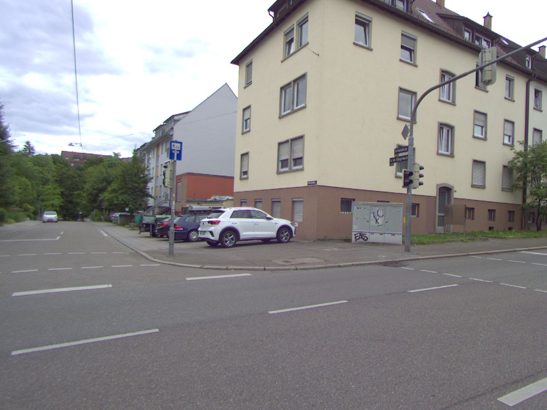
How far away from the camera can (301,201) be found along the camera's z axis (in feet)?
55.2

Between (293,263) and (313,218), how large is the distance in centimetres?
652

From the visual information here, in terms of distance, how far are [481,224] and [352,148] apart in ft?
36.8

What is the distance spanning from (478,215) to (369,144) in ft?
32.7

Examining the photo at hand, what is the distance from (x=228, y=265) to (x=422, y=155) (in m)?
14.2

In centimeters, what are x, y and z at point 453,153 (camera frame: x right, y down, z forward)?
(1053, -288, 2044)

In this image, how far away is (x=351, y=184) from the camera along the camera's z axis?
1679 centimetres

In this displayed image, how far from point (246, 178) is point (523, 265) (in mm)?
15790

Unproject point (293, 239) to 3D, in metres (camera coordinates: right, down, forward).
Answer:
(0.90, 1.47, 16.11)

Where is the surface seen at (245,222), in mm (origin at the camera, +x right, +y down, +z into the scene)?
(-1112, 666, 14559)

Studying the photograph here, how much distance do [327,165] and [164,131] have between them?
34.0 m

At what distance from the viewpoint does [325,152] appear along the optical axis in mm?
16073

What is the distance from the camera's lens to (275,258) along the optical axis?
1019 cm

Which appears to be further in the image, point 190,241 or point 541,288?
point 190,241

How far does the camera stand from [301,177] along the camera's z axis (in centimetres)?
1678

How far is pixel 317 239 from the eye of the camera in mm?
15179

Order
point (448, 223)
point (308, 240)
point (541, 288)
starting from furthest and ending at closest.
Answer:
point (448, 223), point (308, 240), point (541, 288)

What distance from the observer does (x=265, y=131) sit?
20.5 meters

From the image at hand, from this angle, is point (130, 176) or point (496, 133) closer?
point (496, 133)

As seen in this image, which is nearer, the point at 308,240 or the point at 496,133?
the point at 308,240

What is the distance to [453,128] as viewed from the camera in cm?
2048

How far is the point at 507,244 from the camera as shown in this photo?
14.4m

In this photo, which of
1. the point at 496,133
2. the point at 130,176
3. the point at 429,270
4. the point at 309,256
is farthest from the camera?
the point at 130,176
